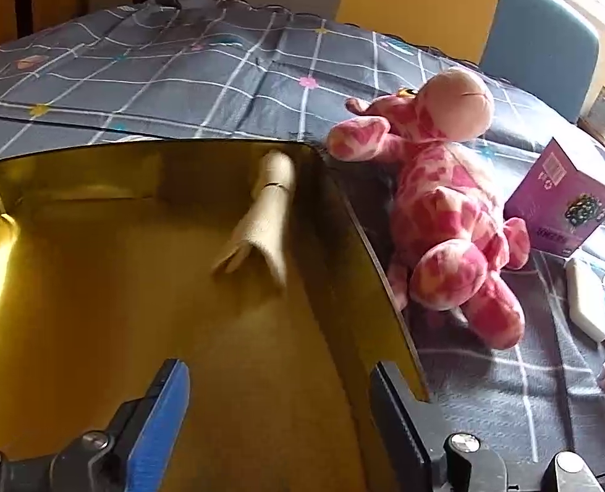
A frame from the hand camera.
Between the rolled beige bandage located at <259, 224> and the spot at <439, 148>, the one that lies farther from the camera is the spot at <439, 148>.
Between the purple box located at <562, 199> and the grey checked bedspread located at <182, 76>, the one that lies farther from the camera is the grey checked bedspread.
Between the white flat pack located at <587, 298> and the pink spotted plush giraffe located at <451, 218>, the one that lies farther from the camera is the white flat pack.
Between the spot at <262, 279> and the spot at <400, 464>, the one that lies farther from the camera is the spot at <262, 279>.
Between the spot at <291, 197> and the spot at <320, 102>, the one that lies farther from the camera is the spot at <320, 102>.
Between the spot at <434, 29> and the spot at <322, 440>, the one that lies farther from the camera is the spot at <434, 29>.
